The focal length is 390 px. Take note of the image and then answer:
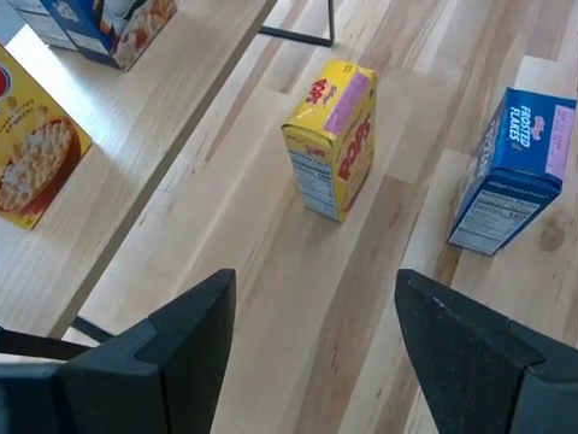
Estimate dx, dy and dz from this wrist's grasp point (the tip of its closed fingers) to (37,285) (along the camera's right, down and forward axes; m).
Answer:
(-0.153, 0.019, 0.111)

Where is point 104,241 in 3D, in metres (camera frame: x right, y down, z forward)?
(-0.109, 0.015, 0.227)

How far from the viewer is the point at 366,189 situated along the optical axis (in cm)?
38.2

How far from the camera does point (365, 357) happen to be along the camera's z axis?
31.8 centimetres

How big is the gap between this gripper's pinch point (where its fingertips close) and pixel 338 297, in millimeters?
240

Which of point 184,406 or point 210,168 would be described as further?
point 210,168

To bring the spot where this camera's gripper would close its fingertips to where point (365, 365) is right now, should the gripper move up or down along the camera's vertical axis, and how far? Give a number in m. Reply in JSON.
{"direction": "down", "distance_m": 0.100}

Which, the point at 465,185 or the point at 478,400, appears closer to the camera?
the point at 478,400

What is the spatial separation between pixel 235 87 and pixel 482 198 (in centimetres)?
31.1

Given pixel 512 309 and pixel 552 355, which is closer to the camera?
pixel 552 355

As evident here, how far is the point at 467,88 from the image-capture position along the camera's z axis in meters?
0.42

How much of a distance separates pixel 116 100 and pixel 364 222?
0.759 feet

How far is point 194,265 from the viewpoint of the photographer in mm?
373

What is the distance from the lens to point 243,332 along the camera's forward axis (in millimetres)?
340

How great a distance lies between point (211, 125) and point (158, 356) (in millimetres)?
408

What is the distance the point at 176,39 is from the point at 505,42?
1.181ft

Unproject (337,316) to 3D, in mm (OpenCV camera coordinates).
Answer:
(42, 85, 335)

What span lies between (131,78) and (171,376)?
271mm

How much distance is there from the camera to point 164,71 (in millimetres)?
280

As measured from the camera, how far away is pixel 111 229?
23.0 cm

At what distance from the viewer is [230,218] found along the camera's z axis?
389 mm

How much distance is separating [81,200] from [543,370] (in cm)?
25.2

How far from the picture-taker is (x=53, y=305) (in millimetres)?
214

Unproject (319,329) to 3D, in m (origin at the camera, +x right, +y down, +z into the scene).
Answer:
(0.026, 0.096, 0.332)

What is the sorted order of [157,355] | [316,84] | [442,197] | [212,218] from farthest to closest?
[212,218], [442,197], [316,84], [157,355]

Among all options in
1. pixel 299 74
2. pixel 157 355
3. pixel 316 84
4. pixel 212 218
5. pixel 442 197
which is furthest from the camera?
pixel 299 74

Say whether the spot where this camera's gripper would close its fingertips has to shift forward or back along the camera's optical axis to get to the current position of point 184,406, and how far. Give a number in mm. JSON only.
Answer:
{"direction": "back", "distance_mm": 42}
